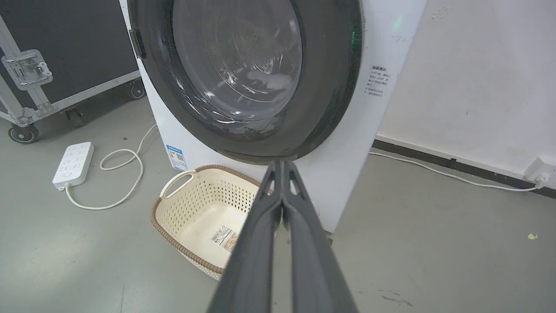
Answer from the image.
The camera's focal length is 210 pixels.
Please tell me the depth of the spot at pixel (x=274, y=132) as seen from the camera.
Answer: roughly 44.3 centimeters
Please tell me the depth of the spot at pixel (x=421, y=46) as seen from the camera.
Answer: roughly 70.9 centimeters
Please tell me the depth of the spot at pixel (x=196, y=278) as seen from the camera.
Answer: roughly 53.0 centimeters
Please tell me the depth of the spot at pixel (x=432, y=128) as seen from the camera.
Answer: roughly 83.7 centimeters
